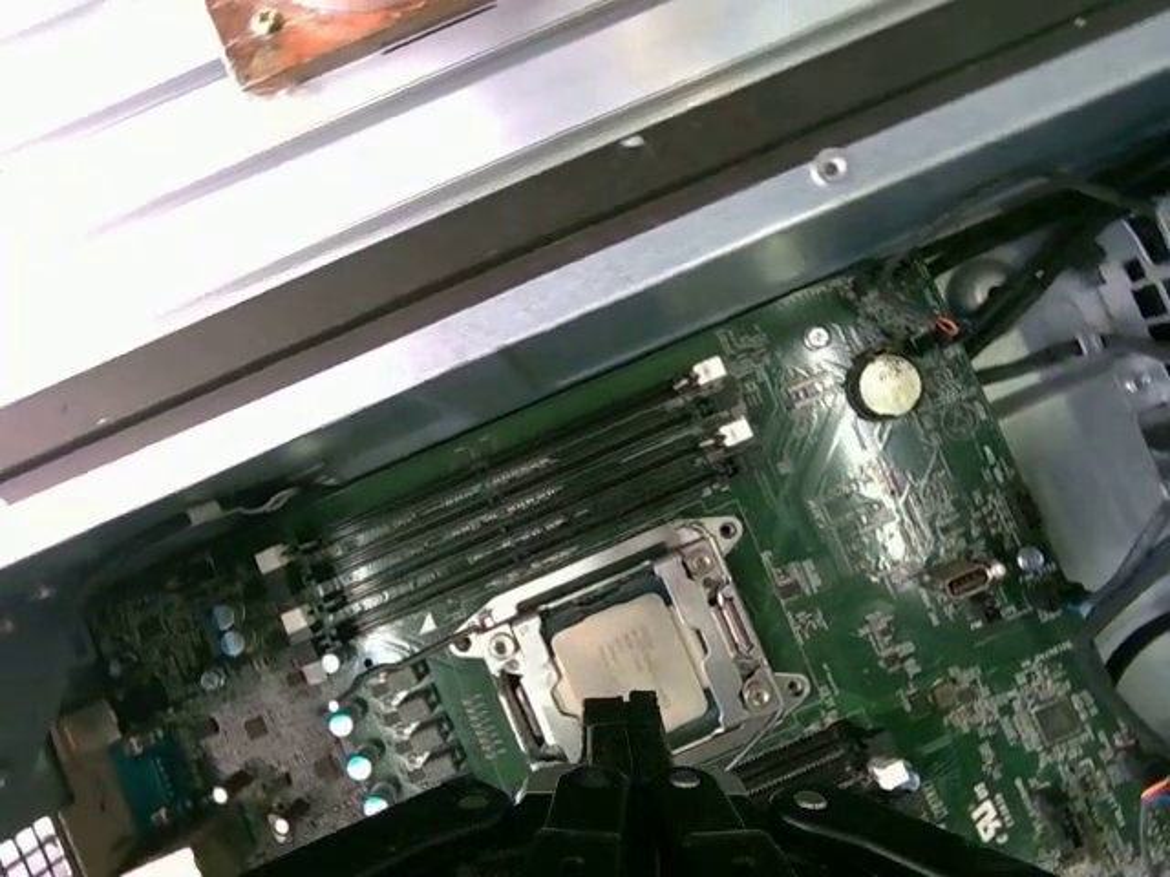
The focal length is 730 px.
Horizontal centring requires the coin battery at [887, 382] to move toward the left.
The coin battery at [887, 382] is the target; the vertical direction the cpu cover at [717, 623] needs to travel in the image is up.
